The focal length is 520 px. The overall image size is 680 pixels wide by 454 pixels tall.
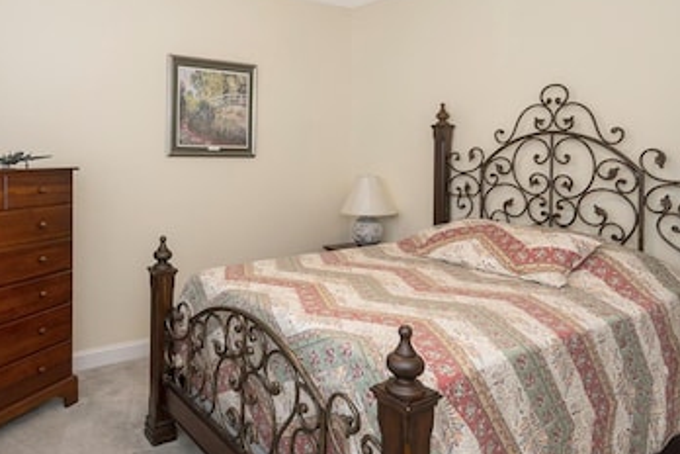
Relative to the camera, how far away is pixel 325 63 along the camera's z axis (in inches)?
164

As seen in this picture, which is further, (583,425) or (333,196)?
(333,196)

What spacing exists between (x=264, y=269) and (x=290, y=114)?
1.81 meters

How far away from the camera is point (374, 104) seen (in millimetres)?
4197

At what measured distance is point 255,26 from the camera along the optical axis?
145 inches

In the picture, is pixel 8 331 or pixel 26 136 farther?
pixel 26 136

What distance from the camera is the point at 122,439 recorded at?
2438 mm

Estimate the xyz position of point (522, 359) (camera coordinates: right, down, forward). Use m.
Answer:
(0.54, 0.39, 1.75)

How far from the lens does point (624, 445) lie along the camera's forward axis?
212 cm

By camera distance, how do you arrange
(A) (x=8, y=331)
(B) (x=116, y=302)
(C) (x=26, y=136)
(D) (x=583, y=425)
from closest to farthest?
(D) (x=583, y=425), (A) (x=8, y=331), (C) (x=26, y=136), (B) (x=116, y=302)

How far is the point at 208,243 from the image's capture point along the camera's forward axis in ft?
12.0

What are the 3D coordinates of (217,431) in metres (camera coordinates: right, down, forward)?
(-0.51, 0.81, 2.13)

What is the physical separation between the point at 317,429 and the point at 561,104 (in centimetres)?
239

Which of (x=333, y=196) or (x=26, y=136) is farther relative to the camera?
(x=333, y=196)

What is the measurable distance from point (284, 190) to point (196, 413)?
83.1 inches

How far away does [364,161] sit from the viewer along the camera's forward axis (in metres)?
4.31

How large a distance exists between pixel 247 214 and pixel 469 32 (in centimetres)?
200

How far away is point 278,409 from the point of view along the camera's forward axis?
6.12 feet

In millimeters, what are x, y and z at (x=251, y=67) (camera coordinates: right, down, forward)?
(-666, -1180, 3667)

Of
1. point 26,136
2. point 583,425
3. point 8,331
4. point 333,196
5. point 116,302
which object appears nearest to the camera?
point 583,425

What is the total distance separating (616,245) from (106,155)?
2.88m

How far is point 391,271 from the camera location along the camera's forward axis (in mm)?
2708

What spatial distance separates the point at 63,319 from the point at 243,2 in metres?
2.47
